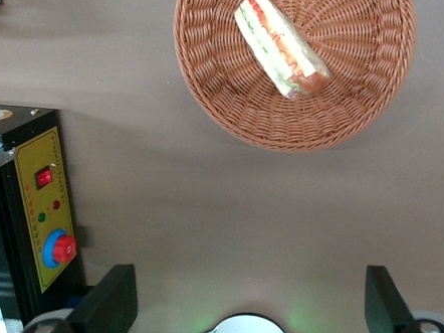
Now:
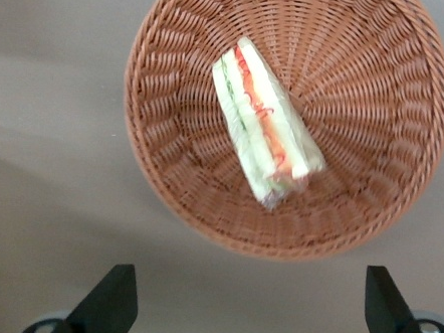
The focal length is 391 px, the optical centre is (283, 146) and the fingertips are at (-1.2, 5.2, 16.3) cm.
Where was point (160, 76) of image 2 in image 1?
[197, 29]
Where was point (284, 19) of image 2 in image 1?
out of view
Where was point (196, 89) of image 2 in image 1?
[224, 34]
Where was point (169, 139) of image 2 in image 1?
[211, 75]
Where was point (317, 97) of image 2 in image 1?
[315, 23]
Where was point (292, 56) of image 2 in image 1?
out of view
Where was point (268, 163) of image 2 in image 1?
[286, 69]
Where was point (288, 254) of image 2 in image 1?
[313, 144]
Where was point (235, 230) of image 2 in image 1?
[271, 135]
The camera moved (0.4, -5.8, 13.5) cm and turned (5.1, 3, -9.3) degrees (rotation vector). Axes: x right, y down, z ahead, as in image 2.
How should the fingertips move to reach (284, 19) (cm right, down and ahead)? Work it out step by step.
In image 1: out of view, so can't triangulate
Estimated depth ~ 36.9 cm
Right of the camera = (x - centre x) * depth / focal length = (284 - 283) * 36.9 / 391 = 0.1 cm
Down from the camera = (y - centre y) * depth / focal length = (19 - 146) * 36.9 / 391 = -12.0 cm
Offset = (right, down, depth) - fingertips = (0.1, -12.0, 36.9) - (-1.2, 5.2, 16.3) = (1.3, -17.2, 20.6) cm
Between the fingers? no
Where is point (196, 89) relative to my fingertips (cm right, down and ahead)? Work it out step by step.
In image 1: (224, 34)
Lens distortion: small
Without the rotation = (224, 34) rotated by (-5.1, -3, 9.3) degrees = (220, 60)
Shift in y = 60 - 89 = -29 px
Pixels from centre = 60 - 146 = -86 px
Depth = (focal length * move down - pixels from centre * move ahead) / shift = (391 * (-5.8) - (-86) * 13.5) / (-29) = (-2267.8 - (-1161)) / (-29) = -1106.8 / (-29) = 38.2 cm
Right of the camera = (x - centre x) * depth / focal length = (196 - 283) * 38.2 / 391 = -8.5 cm
Down from the camera = (y - centre y) * depth / focal length = (89 - 146) * 38.2 / 391 = -5.6 cm
Offset = (right, down, depth) - fingertips = (-8.5, -5.6, 38.2) - (-1.2, 5.2, 16.3) = (-7.3, -10.8, 21.9) cm
Between the fingers? no
